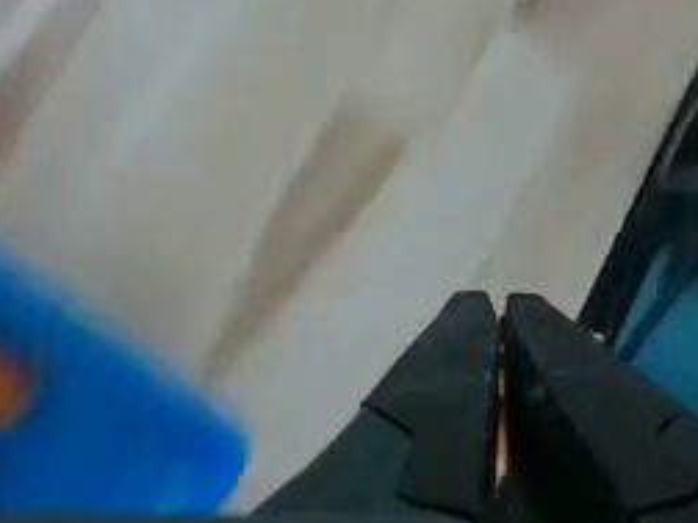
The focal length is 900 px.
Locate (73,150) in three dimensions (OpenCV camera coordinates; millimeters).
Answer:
(-85, -35, 285)

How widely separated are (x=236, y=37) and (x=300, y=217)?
0.215 ft

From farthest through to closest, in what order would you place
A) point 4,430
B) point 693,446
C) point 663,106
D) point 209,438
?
point 663,106
point 4,430
point 209,438
point 693,446

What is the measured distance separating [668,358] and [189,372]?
20.1 centimetres

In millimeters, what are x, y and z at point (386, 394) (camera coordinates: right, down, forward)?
(3, 11, 78)

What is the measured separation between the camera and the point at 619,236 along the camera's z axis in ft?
1.248

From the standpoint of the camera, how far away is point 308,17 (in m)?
0.316

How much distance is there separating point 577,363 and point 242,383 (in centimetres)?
23.5

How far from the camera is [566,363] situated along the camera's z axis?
0.274ft

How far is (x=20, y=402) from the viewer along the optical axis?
0.908 ft

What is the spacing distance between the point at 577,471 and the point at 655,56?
1.146 feet

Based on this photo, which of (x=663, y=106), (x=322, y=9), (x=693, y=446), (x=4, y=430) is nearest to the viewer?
(x=693, y=446)

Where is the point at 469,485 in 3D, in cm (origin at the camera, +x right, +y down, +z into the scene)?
(0.8, 1.5, 6.3)

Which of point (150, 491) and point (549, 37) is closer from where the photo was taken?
point (150, 491)

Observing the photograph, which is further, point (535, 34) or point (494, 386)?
point (535, 34)

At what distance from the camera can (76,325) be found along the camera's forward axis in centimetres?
23.8

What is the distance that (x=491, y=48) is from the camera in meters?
0.347

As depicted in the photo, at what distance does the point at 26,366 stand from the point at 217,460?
7.0 centimetres

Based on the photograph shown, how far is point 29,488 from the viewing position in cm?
27.9

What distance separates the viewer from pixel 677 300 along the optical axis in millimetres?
366

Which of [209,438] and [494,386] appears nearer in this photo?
[494,386]

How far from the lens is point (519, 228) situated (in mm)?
355

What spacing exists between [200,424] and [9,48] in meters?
0.129
